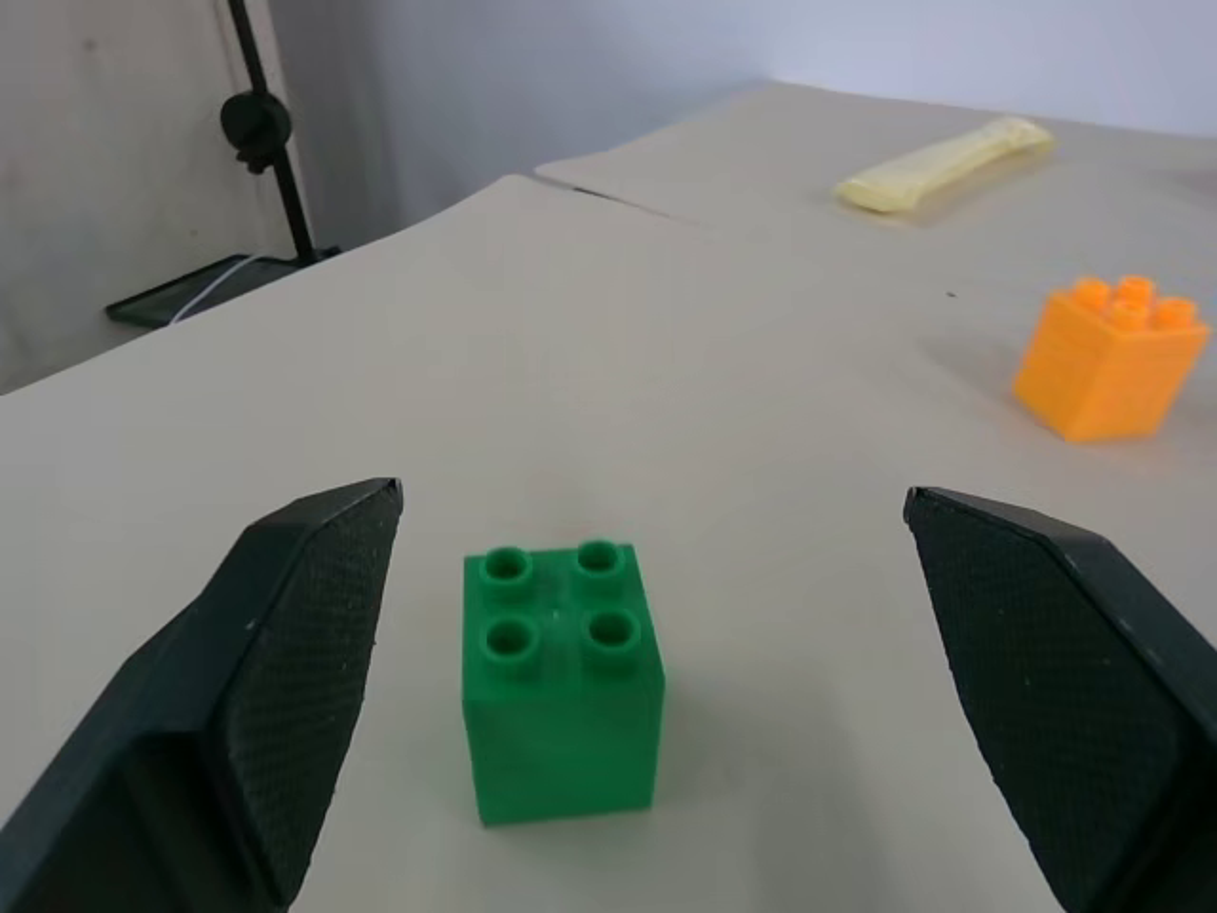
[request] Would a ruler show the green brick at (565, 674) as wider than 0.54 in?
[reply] yes
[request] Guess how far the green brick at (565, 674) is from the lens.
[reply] 11.6 cm
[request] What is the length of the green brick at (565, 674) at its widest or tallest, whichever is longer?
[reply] 4.7 cm
